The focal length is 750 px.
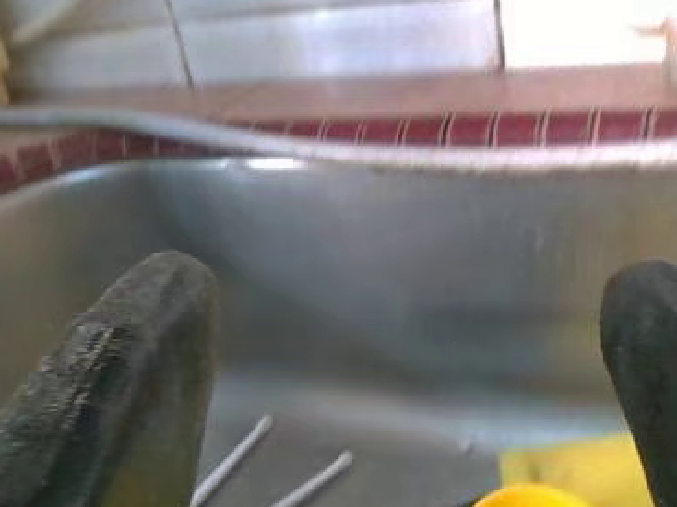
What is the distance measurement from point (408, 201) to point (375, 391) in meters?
0.106

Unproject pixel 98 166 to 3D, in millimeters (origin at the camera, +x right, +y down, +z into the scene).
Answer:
(-120, -44, 376)

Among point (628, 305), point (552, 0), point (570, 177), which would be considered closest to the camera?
point (628, 305)

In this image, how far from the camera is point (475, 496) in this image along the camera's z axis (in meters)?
0.321

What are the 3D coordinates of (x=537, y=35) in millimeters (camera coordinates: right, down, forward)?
(92, -101, 338)

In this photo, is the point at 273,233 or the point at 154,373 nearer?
the point at 154,373

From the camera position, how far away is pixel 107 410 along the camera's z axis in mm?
66

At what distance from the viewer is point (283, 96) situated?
379 millimetres

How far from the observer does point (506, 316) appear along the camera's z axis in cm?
31.0

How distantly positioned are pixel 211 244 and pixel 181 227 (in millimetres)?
18

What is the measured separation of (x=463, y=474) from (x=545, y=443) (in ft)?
0.128

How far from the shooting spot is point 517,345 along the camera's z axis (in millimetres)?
314

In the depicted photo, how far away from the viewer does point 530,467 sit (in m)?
0.300

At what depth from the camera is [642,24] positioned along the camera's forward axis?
1.030ft

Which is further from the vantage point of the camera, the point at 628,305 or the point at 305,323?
the point at 305,323

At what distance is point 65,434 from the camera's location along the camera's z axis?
6.3 centimetres

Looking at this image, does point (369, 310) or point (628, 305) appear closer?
point (628, 305)

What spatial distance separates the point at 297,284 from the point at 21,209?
0.463ft

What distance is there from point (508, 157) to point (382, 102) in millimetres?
91

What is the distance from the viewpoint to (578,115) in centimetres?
27.9

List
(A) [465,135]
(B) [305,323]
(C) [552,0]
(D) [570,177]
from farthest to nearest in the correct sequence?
(B) [305,323] → (C) [552,0] → (A) [465,135] → (D) [570,177]

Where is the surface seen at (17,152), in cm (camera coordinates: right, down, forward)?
(-16.1, -5.1, 38.0)
